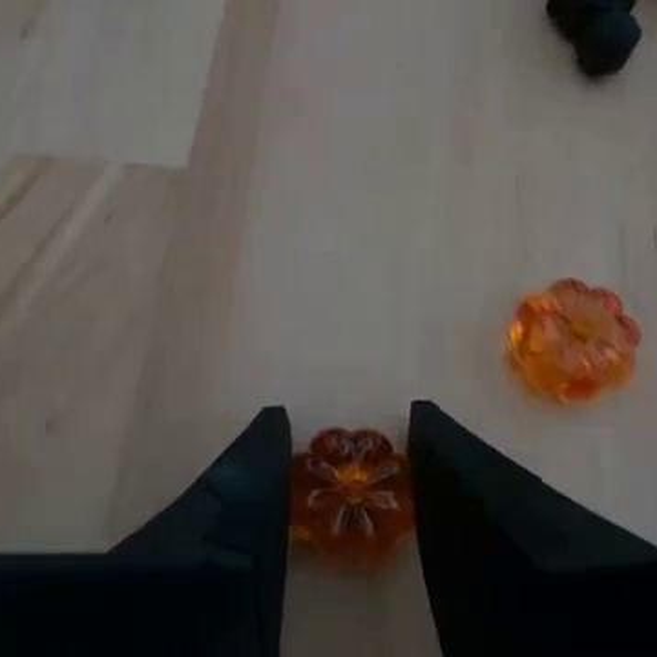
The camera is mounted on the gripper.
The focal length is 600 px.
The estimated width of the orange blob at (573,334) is 2.1 cm.
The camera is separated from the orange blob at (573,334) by 10.3 cm.
